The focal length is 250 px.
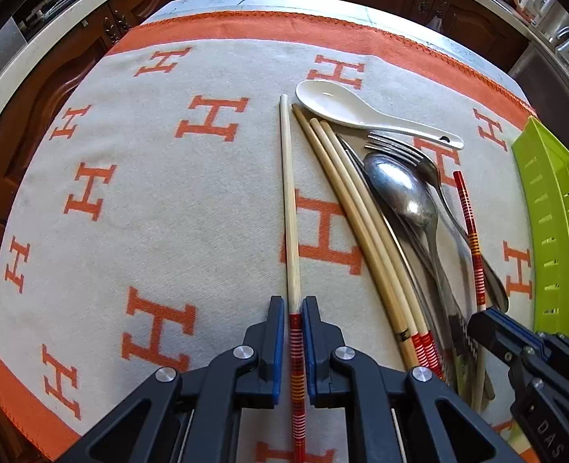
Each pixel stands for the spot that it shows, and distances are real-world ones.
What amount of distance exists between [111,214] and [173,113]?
0.291ft

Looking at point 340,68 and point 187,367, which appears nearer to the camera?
point 187,367

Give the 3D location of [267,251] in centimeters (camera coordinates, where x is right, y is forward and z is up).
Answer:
(-0.9, 13.5, -1.1)

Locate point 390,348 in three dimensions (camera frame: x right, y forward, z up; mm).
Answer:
(59, 120, -65)

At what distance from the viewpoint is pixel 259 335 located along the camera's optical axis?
9.0 centimetres

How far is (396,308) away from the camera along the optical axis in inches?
4.76

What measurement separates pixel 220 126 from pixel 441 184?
0.535 ft

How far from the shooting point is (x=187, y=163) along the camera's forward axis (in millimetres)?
151

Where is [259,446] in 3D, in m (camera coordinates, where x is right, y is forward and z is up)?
(-0.014, 0.101, -0.119)

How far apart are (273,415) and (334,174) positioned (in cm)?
14.2

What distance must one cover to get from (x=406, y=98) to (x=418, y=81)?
43 mm

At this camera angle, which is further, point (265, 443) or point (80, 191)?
point (80, 191)

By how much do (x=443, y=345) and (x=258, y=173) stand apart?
0.515 feet

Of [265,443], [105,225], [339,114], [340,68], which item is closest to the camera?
[265,443]

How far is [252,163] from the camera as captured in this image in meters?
0.151

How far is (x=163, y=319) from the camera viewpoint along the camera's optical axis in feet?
0.398

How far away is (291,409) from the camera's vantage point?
109 mm

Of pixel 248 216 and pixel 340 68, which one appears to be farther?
pixel 340 68

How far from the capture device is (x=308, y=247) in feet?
0.447

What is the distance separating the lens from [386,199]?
0.451ft

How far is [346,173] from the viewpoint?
0.477 ft

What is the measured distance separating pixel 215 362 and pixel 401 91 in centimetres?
23.8

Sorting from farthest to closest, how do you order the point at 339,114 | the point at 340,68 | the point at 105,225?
the point at 340,68 > the point at 339,114 > the point at 105,225
